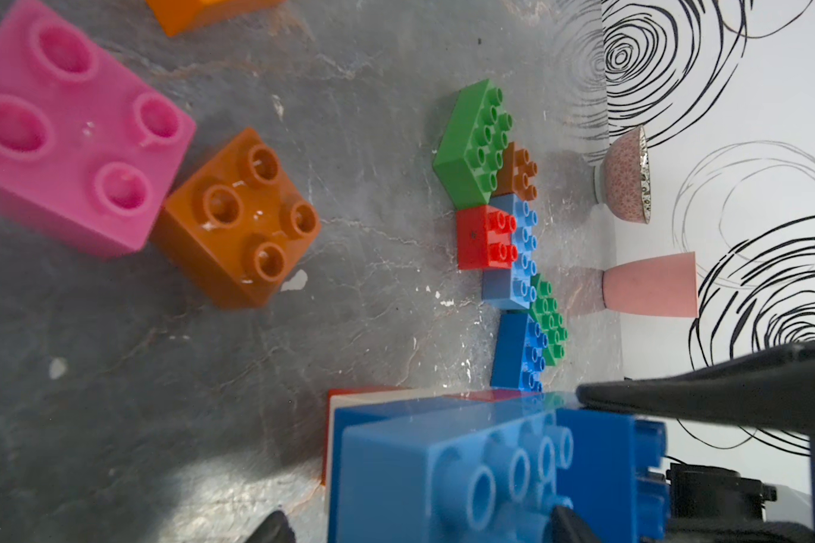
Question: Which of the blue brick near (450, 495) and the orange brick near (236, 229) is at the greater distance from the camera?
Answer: Of the blue brick near (450, 495) and the orange brick near (236, 229), the one sitting further away is the orange brick.

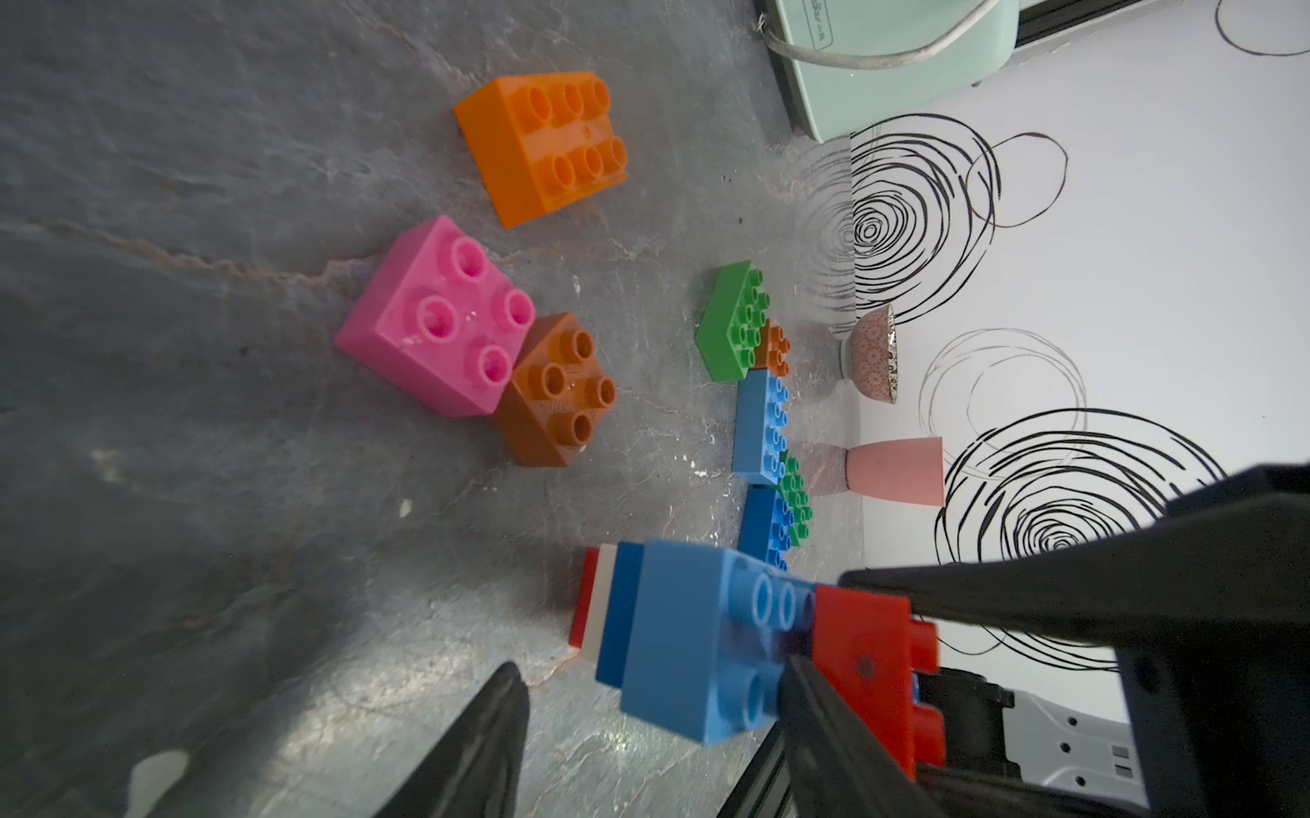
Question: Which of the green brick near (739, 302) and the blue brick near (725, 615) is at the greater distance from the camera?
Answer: Of the green brick near (739, 302) and the blue brick near (725, 615), the one sitting further away is the green brick.

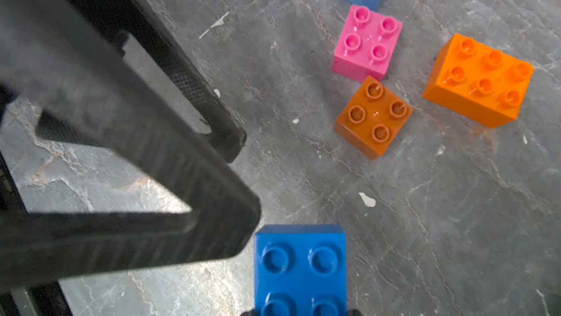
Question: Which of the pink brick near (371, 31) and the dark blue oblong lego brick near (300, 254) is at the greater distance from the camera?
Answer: Of the pink brick near (371, 31) and the dark blue oblong lego brick near (300, 254), the one sitting further away is the pink brick.

